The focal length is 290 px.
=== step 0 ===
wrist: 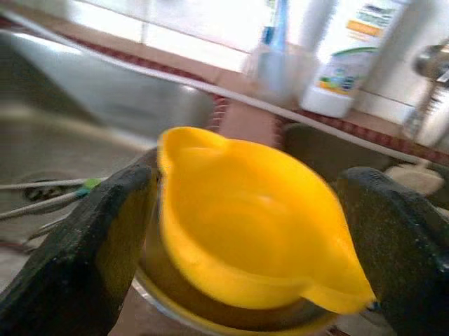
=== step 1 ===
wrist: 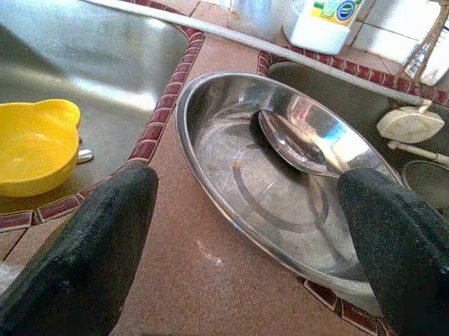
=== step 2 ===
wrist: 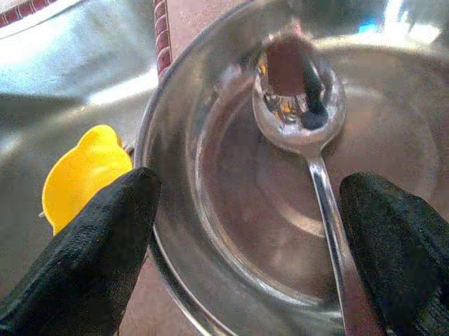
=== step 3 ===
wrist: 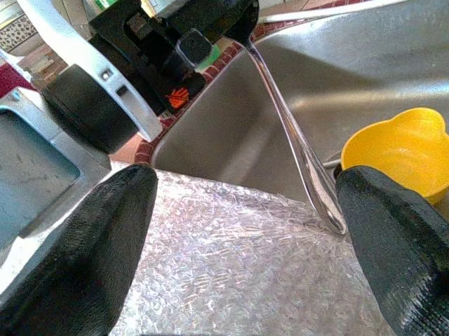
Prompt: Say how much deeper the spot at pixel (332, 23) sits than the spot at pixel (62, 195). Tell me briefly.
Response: Close to 10.5 in.

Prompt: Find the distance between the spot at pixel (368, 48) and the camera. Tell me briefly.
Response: Its depth is about 15.0 in.

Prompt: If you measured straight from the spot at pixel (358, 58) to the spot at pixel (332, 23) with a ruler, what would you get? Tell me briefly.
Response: It comes to 2.5 in.

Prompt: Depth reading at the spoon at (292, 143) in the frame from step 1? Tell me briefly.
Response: I'd say 8.1 in.

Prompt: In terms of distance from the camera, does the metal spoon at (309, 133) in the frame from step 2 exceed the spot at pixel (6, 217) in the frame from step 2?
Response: nope

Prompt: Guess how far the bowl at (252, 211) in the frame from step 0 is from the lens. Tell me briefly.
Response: Around 7.4 in.

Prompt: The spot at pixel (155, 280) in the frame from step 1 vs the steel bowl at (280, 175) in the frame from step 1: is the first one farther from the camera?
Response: nope

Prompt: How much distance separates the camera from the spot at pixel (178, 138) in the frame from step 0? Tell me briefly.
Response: Close to 7.2 in.

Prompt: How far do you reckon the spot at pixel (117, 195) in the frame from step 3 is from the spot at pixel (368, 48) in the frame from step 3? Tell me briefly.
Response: They're about 16.4 in apart.

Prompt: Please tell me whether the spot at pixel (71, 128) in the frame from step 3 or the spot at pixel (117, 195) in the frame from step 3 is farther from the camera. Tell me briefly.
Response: It would be the spot at pixel (71, 128) in the frame from step 3.

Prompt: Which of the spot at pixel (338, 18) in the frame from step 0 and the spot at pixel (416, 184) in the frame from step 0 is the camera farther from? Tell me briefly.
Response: The more distant is the spot at pixel (416, 184) in the frame from step 0.

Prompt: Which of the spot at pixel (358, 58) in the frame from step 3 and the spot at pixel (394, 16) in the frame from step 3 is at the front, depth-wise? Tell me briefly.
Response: I'd say the spot at pixel (394, 16) in the frame from step 3.

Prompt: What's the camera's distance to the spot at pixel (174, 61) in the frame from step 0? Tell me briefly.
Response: Its depth is about 17.6 in.

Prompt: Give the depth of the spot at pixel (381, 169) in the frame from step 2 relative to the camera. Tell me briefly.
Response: Roughly 4.8 in from the viewpoint.

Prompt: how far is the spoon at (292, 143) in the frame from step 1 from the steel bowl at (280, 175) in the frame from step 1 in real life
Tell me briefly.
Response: Approximately 1.1 in.

